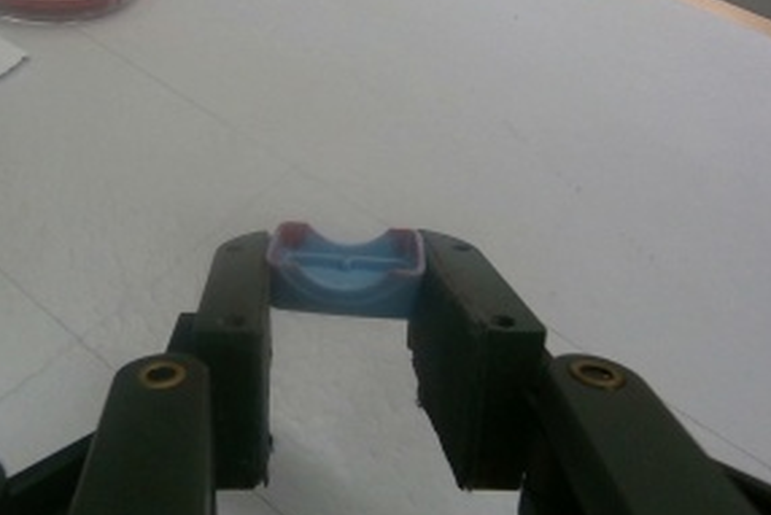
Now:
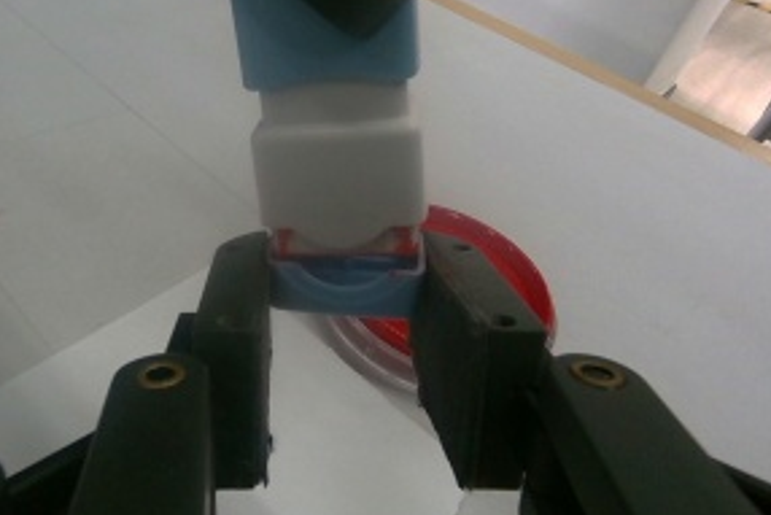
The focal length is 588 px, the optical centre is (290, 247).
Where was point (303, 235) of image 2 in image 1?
moved
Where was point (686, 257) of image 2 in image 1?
out of view
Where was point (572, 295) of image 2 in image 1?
out of view
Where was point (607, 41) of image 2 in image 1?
out of view
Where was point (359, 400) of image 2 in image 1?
out of view
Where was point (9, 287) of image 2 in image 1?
out of view
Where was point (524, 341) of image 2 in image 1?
on the gripper
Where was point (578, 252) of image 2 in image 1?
out of view
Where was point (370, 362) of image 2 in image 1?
out of view
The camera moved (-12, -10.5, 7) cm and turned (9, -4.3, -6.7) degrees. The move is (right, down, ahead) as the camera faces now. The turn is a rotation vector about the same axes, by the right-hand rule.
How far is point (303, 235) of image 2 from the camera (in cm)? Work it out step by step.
Match in image 1: it moved, so can't triangulate
Estimated depth ≈ 8.9 cm
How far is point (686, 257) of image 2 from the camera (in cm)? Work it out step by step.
Match in image 1: out of view, so can't triangulate
Estimated depth ≈ 25.6 cm
